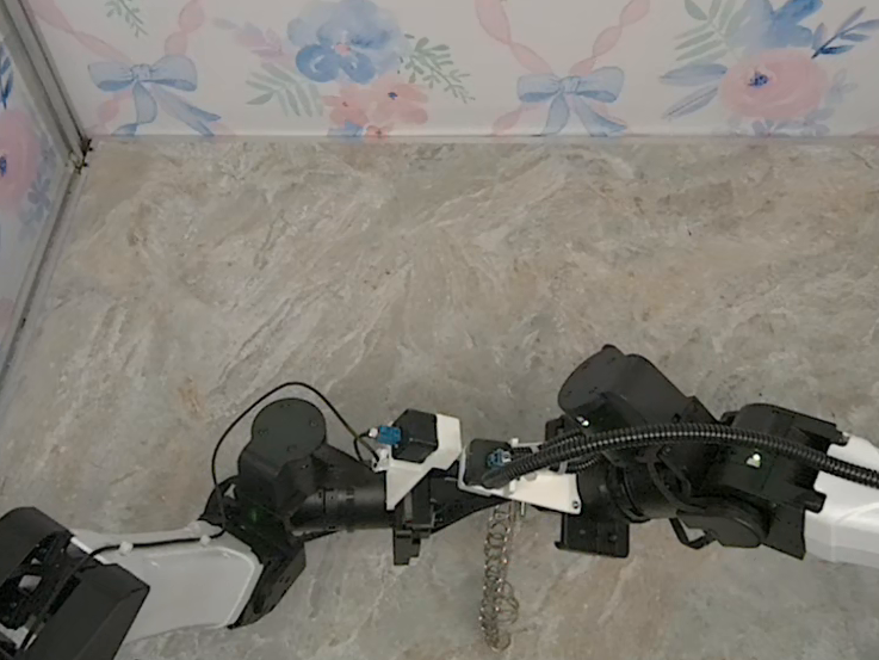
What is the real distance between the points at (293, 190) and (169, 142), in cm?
19.9
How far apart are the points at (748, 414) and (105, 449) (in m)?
0.685
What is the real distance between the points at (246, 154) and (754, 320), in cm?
69.4
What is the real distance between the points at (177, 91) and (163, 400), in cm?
44.1
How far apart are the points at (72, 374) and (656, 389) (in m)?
0.703
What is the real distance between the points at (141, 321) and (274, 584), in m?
0.474
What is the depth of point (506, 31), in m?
1.137
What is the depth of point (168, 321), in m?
1.056
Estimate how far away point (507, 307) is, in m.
1.069
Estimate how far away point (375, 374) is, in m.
1.008
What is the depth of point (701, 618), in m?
0.843
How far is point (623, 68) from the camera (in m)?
1.182
